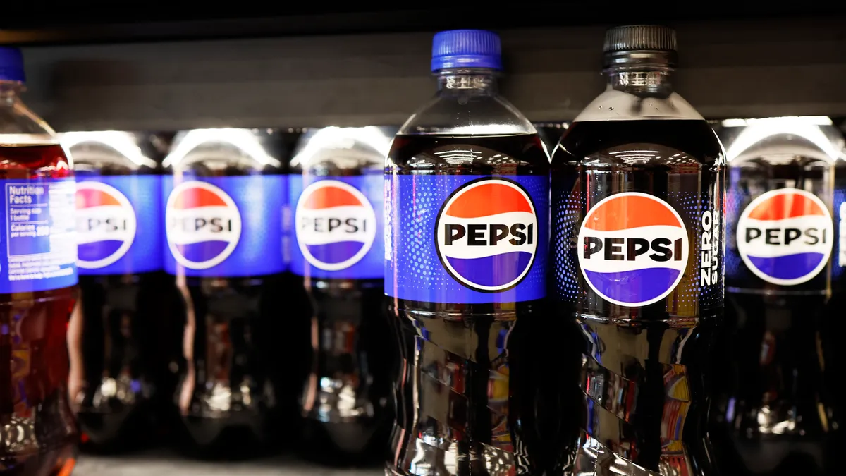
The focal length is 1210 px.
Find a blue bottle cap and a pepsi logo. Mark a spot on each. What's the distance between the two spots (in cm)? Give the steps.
Blue bottle cap: at (466, 50), depth ~ 53.1 cm
Pepsi logo: at (487, 235), depth ~ 50.5 cm
Gap in the image plane ~ 8.2 cm
Depth gap = 53.1 - 50.5 = 2.6 cm
Straight-line distance = sqrt(gap in the image plane**2 + depth gap**2) = sqrt(8.2**2 + 2.6**2) = 8.6 cm
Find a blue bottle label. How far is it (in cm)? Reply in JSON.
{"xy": [466, 237], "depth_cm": 50.6}
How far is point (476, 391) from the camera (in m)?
0.530
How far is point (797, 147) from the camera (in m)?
0.535
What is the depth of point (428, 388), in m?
0.537
